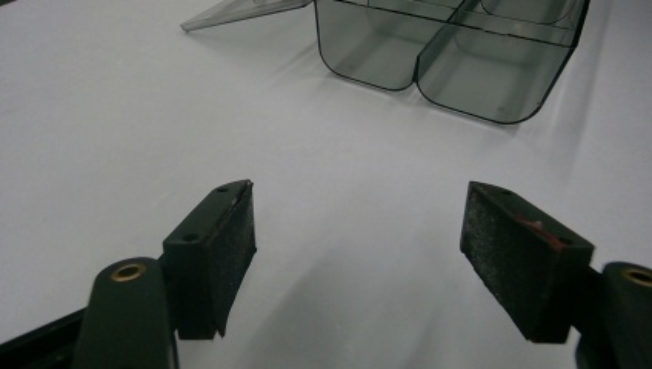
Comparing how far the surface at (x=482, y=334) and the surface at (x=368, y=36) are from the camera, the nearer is the surface at (x=482, y=334).
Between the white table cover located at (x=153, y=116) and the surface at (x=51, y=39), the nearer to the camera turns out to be the white table cover located at (x=153, y=116).
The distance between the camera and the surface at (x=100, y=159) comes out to 6.5 in.
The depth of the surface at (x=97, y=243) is 5.3 in.
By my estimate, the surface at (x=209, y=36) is 9.4 in from the camera.
